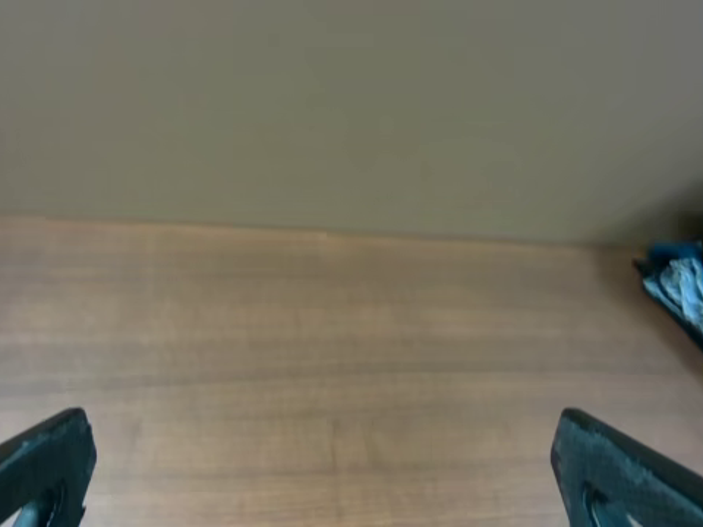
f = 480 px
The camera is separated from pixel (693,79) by 55.1 cm.
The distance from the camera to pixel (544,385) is 49.9 cm.
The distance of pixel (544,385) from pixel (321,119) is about 36.9 cm.
